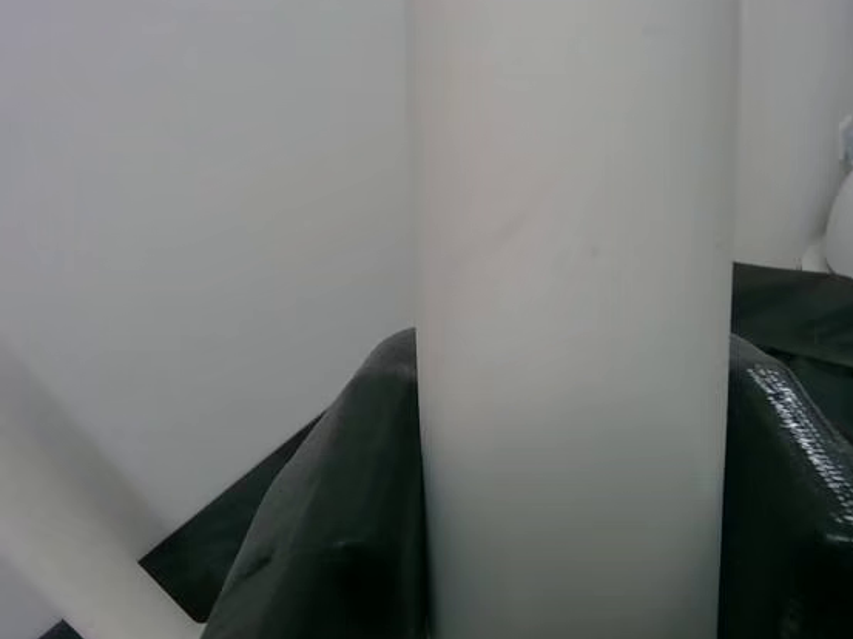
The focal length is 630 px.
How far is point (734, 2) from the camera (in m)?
0.062
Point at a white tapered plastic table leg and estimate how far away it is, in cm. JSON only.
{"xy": [574, 62], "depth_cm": 5.6}
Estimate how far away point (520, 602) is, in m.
0.062
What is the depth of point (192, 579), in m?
0.464
